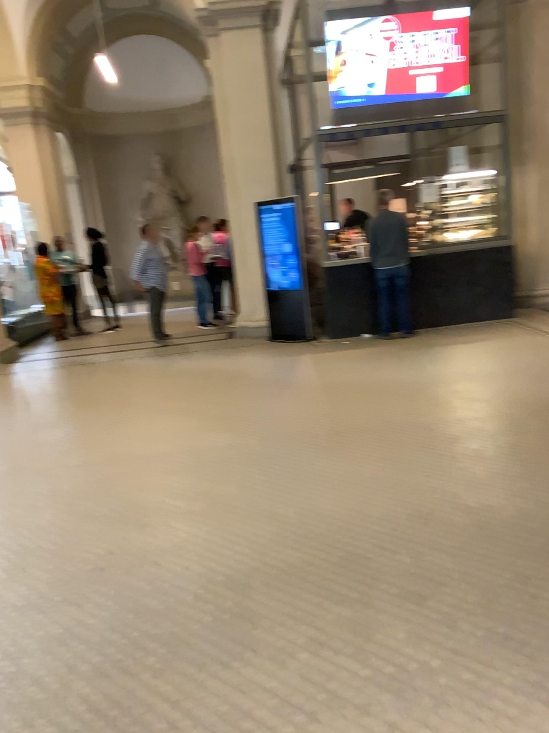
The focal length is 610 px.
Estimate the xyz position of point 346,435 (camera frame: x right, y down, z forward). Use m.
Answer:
(0.49, 0.49, 4.23)

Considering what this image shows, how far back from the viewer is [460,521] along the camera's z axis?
115 inches

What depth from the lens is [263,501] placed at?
334 centimetres

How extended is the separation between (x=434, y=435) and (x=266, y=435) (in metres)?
1.18

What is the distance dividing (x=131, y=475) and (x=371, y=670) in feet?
7.50

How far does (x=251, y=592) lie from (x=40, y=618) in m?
0.88

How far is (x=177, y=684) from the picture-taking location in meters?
2.05

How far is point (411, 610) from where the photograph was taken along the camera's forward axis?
2.30 metres

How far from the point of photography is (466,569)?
2520 millimetres

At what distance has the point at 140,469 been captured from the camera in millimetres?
3998

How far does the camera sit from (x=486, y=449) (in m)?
3.74

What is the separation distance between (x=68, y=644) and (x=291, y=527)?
1152 mm

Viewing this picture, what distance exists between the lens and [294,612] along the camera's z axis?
2.36 m

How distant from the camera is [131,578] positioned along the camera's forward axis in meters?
2.72

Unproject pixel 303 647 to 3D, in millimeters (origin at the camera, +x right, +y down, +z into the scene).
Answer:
(98, 1005, 2164)

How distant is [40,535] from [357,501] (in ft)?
5.58

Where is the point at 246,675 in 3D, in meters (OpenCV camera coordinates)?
(-0.10, 1.05, 2.06)
